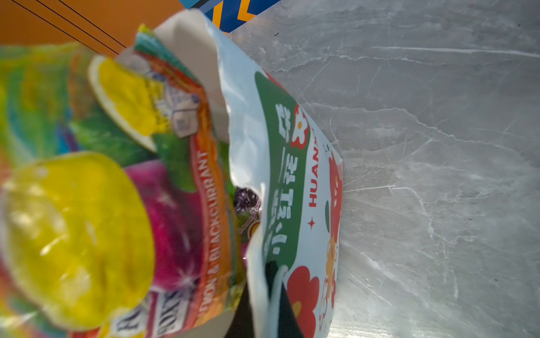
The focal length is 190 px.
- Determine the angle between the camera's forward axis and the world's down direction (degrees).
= 27
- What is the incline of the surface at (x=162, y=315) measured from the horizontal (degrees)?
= 69
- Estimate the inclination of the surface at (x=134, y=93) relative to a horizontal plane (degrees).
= 64
